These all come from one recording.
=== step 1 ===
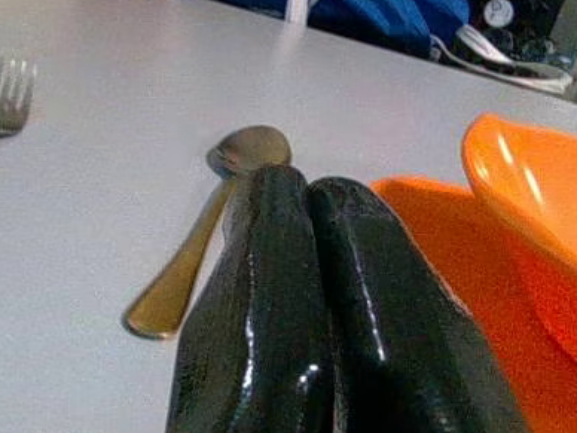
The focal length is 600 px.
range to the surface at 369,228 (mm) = 78
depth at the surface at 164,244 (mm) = 250
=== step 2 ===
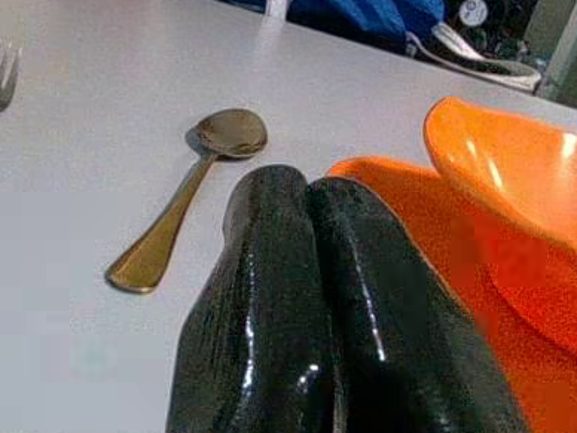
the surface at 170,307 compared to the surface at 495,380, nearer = surface at 495,380
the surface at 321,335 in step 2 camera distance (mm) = 64
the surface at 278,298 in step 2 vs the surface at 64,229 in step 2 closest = surface at 278,298 in step 2
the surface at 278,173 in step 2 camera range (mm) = 93
